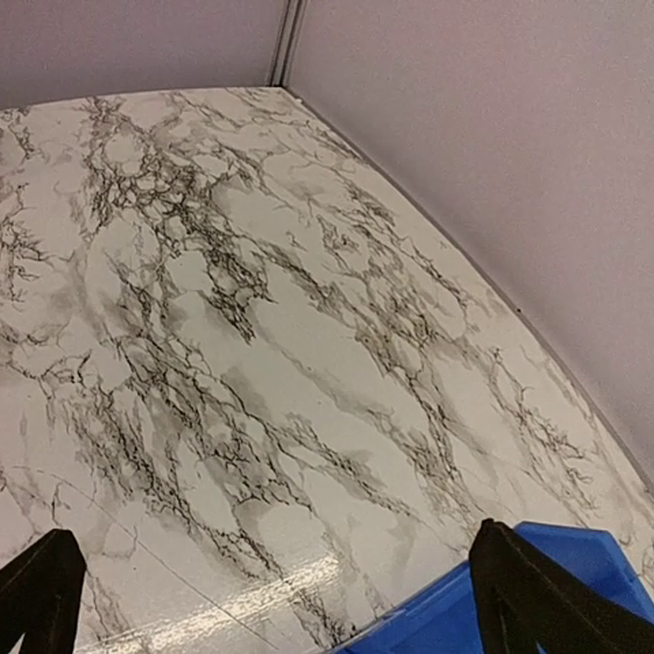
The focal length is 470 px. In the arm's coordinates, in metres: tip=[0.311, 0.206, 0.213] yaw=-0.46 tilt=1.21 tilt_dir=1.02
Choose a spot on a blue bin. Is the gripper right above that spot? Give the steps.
Blue bin: at (593, 559)
Spot straight below the gripper: (203, 632)
Offset right in the image ≈ 0.215 m
Offset up in the image ≈ 0.012 m
Image right, in the arm's axes = (cos(yaw), sin(yaw)) = (cos(-0.46), sin(-0.46)) = (0.896, -0.444)
Image up, in the arm's axes = (-sin(yaw), cos(yaw)) = (0.444, 0.896)
Move = offset right × image right + offset up × image up = 0.215 × (0.896, -0.444) + 0.012 × (0.444, 0.896) = (0.198, -0.085) m
Target = tip + move = (0.311, 0.206) + (0.198, -0.085) = (0.509, 0.121) m
Length of the move = √(0.198² + (-0.085)²) = 0.215 m
Lined up (within 0.02 m)? 0.215 ≥ 0.02, so no
